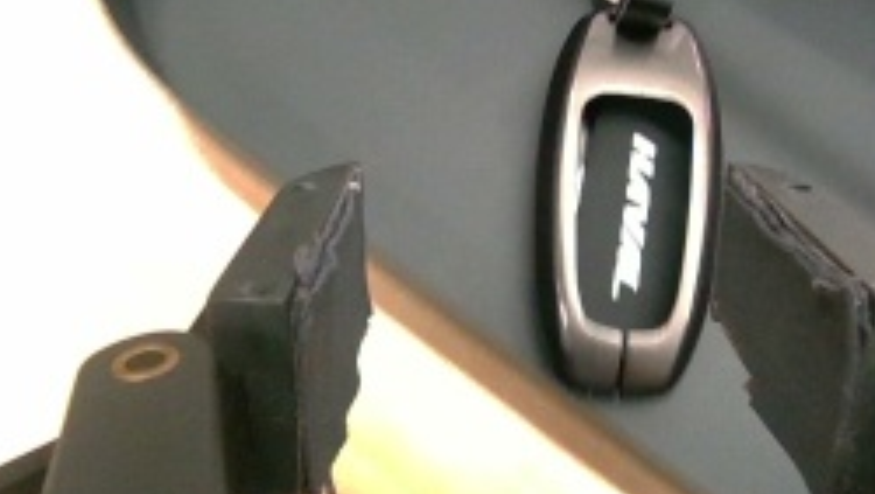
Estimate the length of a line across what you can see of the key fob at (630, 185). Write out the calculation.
Real size ≈ 8.3 cm
Edge pixels: (630, 29), (630, 390)
Size in the image = 390 - 29 = 361 px
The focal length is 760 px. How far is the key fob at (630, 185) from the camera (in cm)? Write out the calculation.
Distance from the camera = focal length × real size / size in the image = 760 × 8.3 / 361 = 17.5 cm
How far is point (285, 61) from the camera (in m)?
0.20
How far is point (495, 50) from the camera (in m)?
0.20
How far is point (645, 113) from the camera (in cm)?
17.9
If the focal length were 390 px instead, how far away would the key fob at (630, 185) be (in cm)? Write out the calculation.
Distance from the camera = focal length × real size / size in the image = 390 × 8.3 / 361 = 9.0 cm
